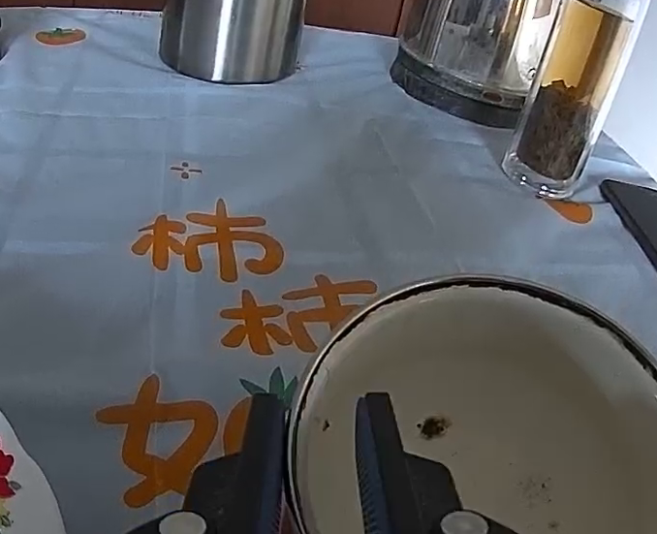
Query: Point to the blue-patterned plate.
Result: no blue-patterned plate in view
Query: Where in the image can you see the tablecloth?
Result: (16,221)
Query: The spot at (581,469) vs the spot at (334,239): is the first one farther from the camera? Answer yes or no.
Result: no
